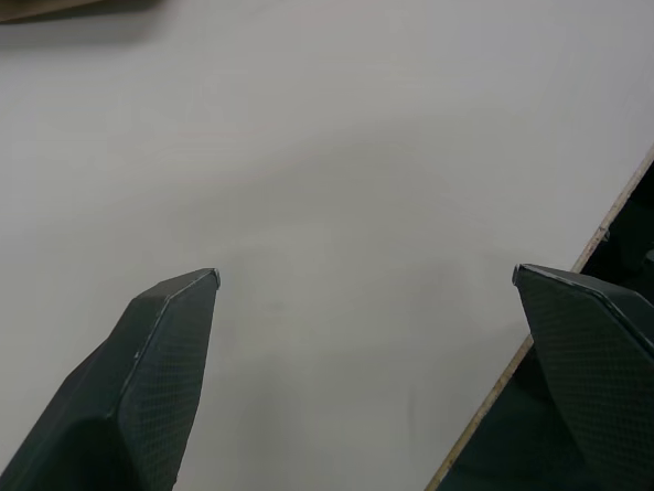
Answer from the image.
[request] Camera-to-surface at (x=504, y=358) range in inches?
[reply] about 4.4 in
[request] Figure out whether the surface at (x=375, y=365) or the surface at (x=629, y=471) is nearer the camera.
[reply] the surface at (x=629, y=471)
[request] Find the depth of the surface at (x=608, y=358). (Unit: inches)
[reply] about 2.7 in
